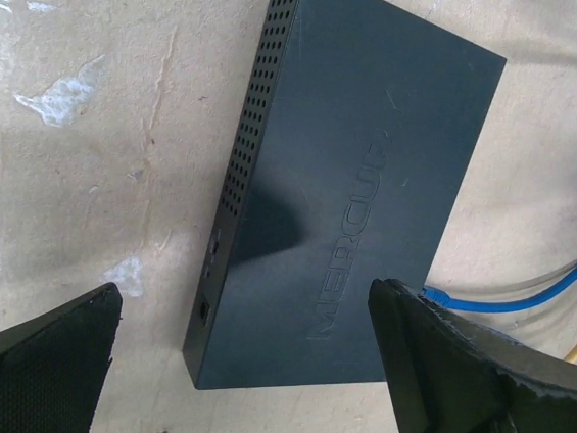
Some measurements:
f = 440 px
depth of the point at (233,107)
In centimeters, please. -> Close to 16.8 centimeters.
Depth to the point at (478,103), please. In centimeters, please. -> It's 18.7 centimeters away.
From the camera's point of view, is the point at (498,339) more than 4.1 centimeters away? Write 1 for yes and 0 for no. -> 1
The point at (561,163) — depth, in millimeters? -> 263 millimeters or so.
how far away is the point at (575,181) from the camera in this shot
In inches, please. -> The depth is 10.8 inches.
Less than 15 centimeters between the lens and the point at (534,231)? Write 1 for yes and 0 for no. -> 0
